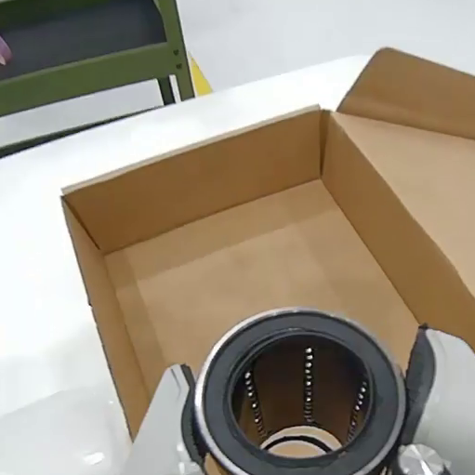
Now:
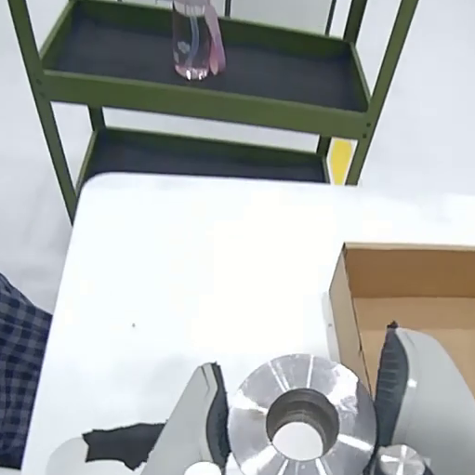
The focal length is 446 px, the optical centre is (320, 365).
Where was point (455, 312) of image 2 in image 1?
[250, 219]
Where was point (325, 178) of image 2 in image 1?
hidden
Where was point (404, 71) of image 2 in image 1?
out of view
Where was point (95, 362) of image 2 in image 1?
out of view
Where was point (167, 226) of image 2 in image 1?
out of view
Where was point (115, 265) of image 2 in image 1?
out of view
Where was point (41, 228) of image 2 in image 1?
out of view
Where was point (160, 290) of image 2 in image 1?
out of view
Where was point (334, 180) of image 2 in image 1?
hidden
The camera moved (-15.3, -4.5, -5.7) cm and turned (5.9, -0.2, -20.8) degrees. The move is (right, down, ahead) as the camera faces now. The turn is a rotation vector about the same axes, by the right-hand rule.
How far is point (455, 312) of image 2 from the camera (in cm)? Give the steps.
Same point in image 1: (250, 219)
Lens distortion: small
Without the rotation = (250, 219) rotated by (-5.9, 0.2, 20.8) degrees = (300, 253)
Parallax in x = 300 - 455 = -155 px
Pixels from centre = 300 - 320 = -20 px
Depth = (focal length * move right - pixels from centre * move ahead) / parallax = (446 * (-15.3) - (-20) * (-5.7)) / (-155) = (-6823.8 - 114) / (-155) = -6937.8 / (-155) = 44.8 cm
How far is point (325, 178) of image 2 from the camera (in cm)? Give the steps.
Same point in image 1: hidden, so can't triangulate
Estimated depth ≈ 130.5 cm
